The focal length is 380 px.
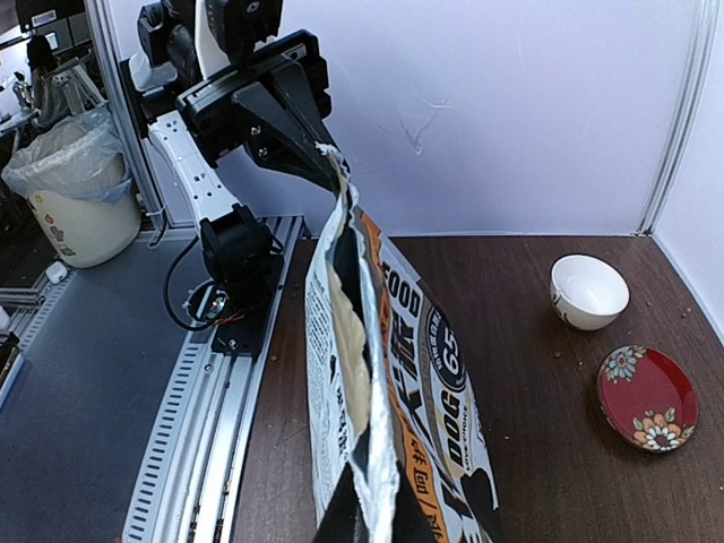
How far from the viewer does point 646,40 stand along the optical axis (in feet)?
1.459

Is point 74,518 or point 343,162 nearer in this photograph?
point 343,162

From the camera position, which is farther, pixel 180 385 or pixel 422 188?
pixel 422 188

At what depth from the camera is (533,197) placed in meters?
0.657

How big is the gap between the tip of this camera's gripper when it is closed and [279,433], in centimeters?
34.8

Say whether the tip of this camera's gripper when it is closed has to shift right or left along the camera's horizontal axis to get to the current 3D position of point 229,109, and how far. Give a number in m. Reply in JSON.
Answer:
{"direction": "left", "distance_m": 0.083}

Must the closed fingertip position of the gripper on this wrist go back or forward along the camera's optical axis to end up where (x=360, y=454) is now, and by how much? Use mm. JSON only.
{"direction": "back", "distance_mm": 18}

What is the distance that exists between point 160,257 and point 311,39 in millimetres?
570

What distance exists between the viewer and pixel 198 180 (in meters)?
0.451

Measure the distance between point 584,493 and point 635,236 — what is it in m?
0.532

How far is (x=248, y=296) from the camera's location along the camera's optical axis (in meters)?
0.512

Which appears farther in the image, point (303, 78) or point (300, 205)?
point (300, 205)

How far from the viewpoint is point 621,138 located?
566 millimetres

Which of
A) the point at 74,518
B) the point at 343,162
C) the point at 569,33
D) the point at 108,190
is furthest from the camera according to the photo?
the point at 108,190

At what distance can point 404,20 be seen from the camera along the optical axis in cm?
48.2

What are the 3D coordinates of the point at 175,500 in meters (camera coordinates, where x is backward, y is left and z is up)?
(-0.329, 0.209, -0.252)

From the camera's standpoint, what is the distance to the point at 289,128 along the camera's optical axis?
0.199 m

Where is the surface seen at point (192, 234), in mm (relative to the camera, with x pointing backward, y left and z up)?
(-693, 340, 66)

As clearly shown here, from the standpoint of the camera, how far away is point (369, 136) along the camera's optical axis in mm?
605

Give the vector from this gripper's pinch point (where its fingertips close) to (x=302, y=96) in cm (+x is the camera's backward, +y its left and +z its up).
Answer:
(-11.1, 3.9, 15.3)

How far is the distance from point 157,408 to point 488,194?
2.051 feet

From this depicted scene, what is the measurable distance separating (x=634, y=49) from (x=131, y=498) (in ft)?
3.144

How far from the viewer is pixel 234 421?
0.408 m

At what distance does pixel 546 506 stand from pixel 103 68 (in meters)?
0.876

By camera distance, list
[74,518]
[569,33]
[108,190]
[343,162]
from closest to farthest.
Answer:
[343,162] < [74,518] < [569,33] < [108,190]

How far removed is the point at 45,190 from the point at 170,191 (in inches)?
9.78

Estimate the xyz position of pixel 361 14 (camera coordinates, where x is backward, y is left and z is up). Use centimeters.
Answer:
(-47.8, 0.9, 37.3)
